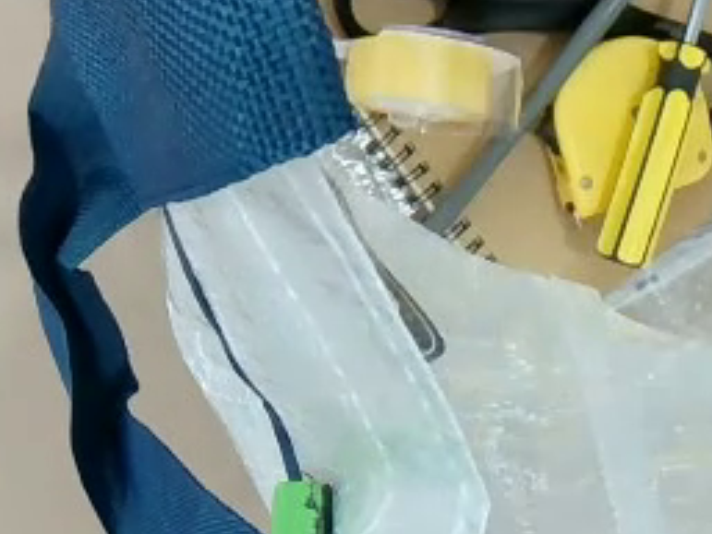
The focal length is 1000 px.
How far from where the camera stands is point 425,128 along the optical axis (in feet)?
1.19

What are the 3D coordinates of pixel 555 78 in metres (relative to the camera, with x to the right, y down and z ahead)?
(0.073, -0.068, 0.356)

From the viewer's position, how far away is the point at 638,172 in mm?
359

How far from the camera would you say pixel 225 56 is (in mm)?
108

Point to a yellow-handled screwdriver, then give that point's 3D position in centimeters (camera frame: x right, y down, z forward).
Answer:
(657, 161), at (11.1, -3.8, 35.6)

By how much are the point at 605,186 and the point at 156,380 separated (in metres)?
0.18

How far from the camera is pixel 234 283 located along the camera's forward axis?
0.13m

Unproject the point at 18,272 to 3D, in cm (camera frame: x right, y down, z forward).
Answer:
(-12.7, 0.2, 36.5)

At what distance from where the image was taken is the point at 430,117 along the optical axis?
1.183 ft

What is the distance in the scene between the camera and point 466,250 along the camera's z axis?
0.37m

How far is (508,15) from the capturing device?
35.6cm

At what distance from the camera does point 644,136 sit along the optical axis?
1.170 feet
